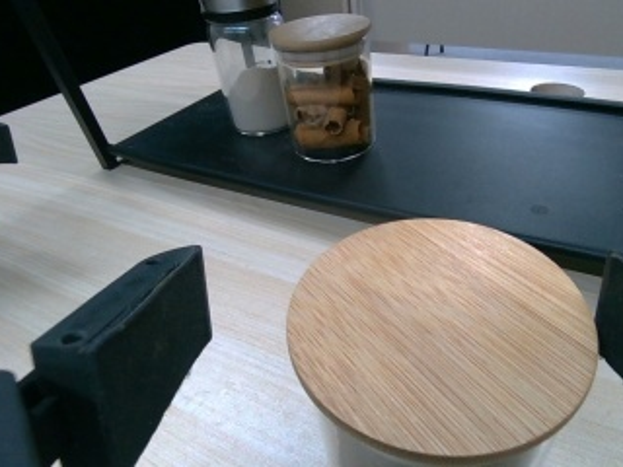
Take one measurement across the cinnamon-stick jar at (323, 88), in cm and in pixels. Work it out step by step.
True size ≈ 6.1 cm
Endpoints: (285, 93), (370, 83)
Size in pixels = sqrt((370 - 285)^2 + (93 - 83)^2) = 86 px
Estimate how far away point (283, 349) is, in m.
0.20
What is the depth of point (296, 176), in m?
0.31
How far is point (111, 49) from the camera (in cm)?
95.2
